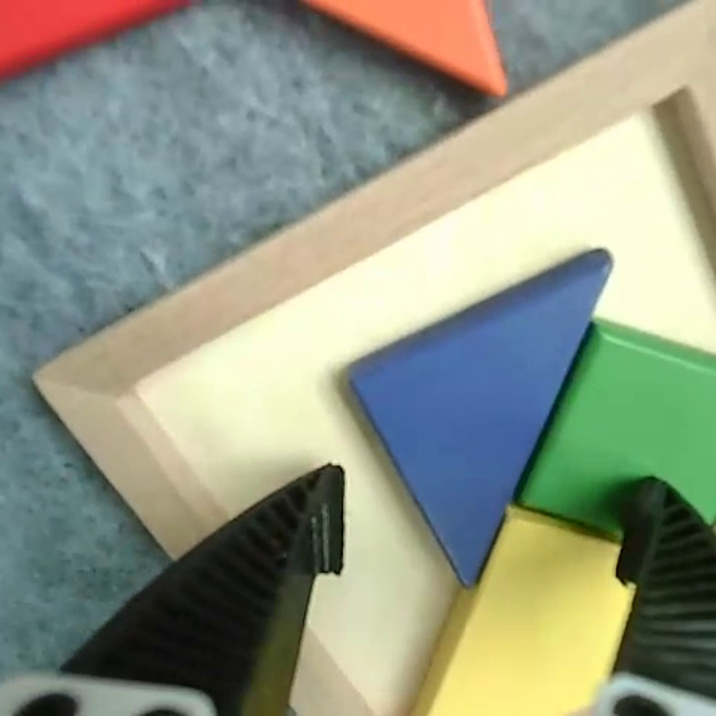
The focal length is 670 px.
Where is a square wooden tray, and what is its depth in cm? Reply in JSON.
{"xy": [385, 196], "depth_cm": 10.0}
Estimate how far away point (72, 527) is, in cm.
13.1
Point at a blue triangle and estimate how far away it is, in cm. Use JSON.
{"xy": [484, 397], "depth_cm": 11.2}
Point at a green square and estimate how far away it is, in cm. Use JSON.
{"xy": [654, 427], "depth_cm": 11.3}
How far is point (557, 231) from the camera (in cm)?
10.9
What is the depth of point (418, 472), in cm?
11.6
